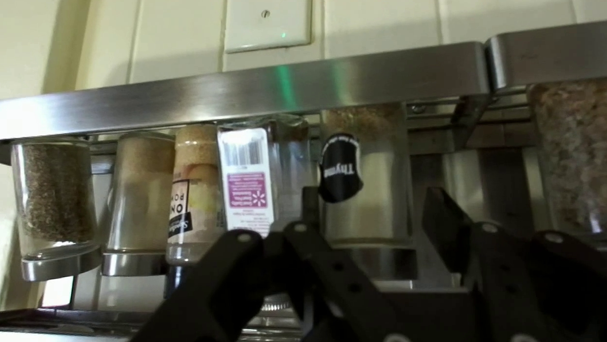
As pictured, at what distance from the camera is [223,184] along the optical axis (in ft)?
0.634

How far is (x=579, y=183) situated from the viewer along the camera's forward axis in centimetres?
14.3

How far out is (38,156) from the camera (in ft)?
0.731

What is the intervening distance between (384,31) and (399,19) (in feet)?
0.045

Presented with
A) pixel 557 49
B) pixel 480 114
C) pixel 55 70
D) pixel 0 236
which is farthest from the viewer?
pixel 55 70

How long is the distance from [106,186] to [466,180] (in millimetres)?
260

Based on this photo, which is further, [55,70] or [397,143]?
[55,70]

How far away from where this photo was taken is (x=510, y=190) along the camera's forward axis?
213 millimetres

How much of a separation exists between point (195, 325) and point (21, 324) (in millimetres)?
240

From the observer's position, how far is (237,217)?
0.190 metres

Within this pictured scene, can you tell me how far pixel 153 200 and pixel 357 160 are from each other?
0.132 m

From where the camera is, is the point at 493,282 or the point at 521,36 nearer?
the point at 493,282

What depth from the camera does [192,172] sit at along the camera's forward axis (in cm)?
20.9

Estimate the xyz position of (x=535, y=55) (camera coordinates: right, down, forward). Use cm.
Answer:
(9.5, -4.7, 14.6)

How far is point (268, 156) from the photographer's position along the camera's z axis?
18.6 centimetres

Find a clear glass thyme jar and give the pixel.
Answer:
(381, 194)

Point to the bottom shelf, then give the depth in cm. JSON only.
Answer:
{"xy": [211, 97], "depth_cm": 17.5}

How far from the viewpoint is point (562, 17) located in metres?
0.231

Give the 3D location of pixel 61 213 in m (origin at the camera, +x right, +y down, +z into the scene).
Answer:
(-0.154, 0.027, 0.229)
